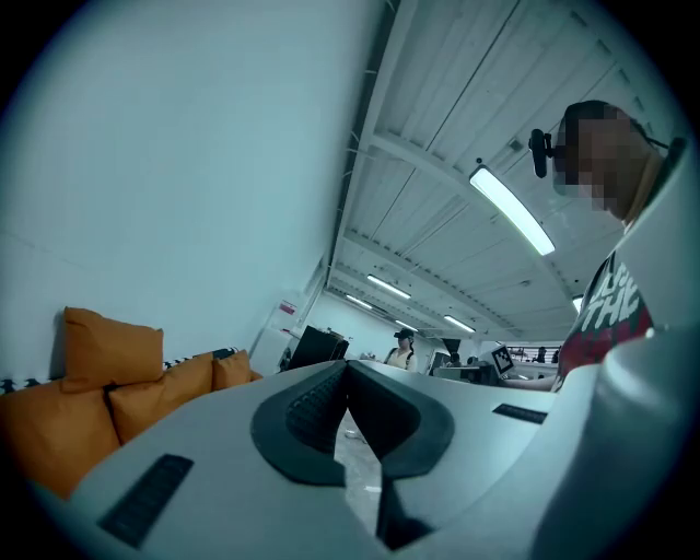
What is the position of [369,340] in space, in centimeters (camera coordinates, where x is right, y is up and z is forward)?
(53.1, -147.1, 383.3)

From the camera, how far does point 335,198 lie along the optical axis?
82.43 inches

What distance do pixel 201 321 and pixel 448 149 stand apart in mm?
2204

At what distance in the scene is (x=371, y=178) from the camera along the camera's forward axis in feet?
6.104

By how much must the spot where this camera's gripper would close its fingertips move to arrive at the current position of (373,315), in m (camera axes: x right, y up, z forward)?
(0.643, -0.829, 3.890)

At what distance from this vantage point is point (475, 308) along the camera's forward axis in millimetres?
2749

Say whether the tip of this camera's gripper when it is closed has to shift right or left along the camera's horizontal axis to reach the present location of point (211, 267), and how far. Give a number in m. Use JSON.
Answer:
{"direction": "left", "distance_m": 0.603}

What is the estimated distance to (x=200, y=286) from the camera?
57.5 cm

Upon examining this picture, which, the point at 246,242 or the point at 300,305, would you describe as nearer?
the point at 246,242

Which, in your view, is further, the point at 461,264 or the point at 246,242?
the point at 461,264

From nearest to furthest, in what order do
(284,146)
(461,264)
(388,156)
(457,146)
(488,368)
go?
(488,368)
(284,146)
(457,146)
(388,156)
(461,264)

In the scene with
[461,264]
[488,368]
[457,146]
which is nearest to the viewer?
[488,368]

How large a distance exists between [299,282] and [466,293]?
299.7cm

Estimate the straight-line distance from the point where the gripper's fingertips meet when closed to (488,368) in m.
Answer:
0.388

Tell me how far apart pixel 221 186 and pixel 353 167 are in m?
1.550

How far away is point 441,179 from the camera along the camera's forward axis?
1.263 metres

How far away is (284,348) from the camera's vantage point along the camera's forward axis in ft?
5.044

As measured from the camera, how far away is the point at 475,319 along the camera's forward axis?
317.9 cm

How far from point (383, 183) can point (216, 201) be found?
1.885m

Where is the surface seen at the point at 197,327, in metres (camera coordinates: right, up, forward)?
(-0.719, -0.230, 0.619)

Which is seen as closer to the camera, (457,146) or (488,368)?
(488,368)

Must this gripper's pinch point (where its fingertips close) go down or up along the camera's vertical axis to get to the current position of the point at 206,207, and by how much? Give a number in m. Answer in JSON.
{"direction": "up", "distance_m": 0.312}

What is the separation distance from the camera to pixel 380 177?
1798 millimetres

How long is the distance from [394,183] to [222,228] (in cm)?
187.5

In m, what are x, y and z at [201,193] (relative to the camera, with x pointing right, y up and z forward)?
(-0.483, 0.290, 0.406)

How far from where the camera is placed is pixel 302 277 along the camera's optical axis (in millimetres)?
2357

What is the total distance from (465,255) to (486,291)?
957 millimetres
